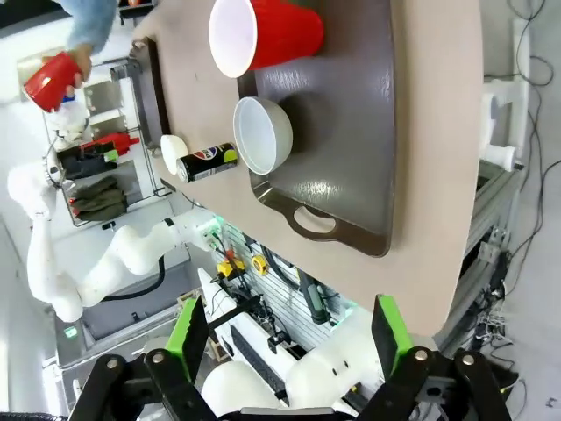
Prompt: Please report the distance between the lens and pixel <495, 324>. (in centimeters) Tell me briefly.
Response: From the lens, pixel <495, 324> is about 107.6cm away.

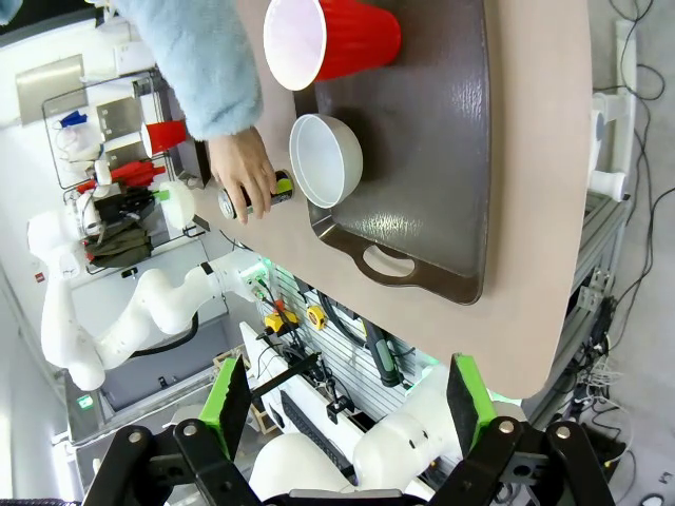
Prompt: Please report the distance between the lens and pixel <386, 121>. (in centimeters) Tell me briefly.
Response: From the lens, pixel <386, 121> is about 39.9cm away.

